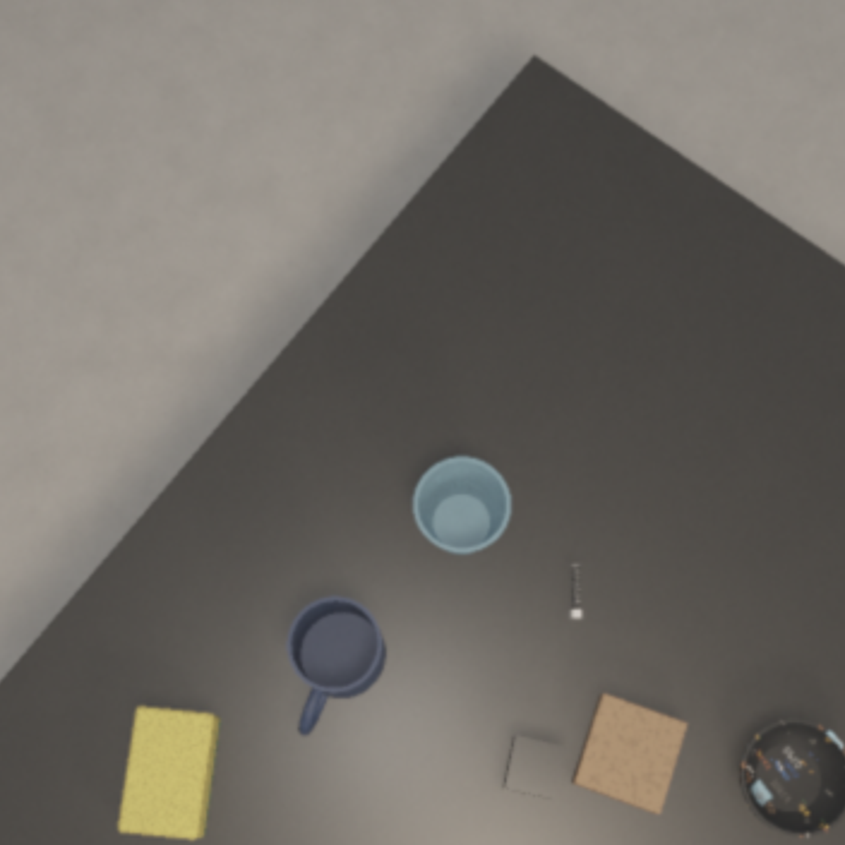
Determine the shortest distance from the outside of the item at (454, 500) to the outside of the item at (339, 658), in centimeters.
7.5
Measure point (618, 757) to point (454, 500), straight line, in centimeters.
25.4
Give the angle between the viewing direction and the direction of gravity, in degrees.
16
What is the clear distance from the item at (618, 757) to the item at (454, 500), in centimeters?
15.2
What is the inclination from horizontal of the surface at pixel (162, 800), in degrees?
0
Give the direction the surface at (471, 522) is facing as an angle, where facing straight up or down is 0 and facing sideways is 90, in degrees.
0
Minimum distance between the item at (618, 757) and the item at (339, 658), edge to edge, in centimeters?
17.7
